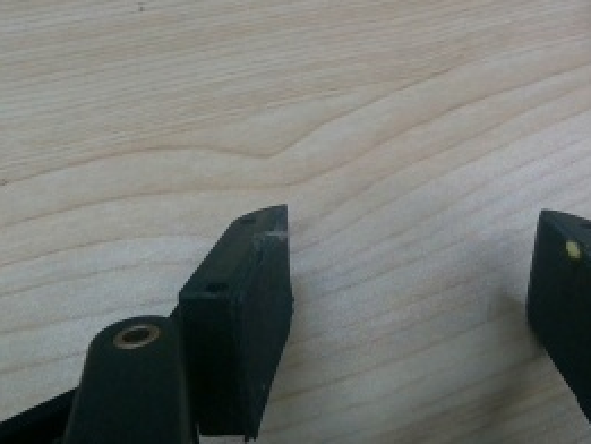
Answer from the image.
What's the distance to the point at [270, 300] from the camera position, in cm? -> 8.0
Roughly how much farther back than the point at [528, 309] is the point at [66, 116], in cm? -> 4.5
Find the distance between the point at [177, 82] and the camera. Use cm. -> 14.5
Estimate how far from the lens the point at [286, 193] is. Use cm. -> 12.2
